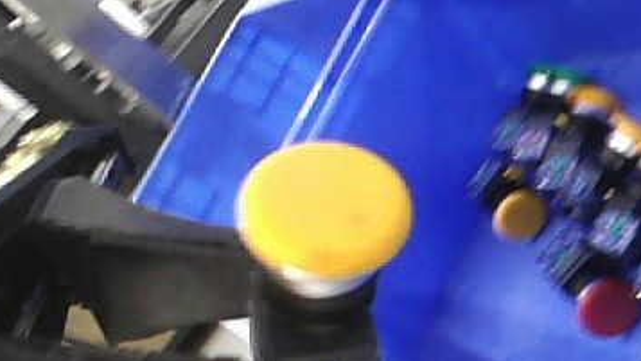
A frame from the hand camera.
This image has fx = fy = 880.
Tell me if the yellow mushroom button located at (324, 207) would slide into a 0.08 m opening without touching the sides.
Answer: Yep.
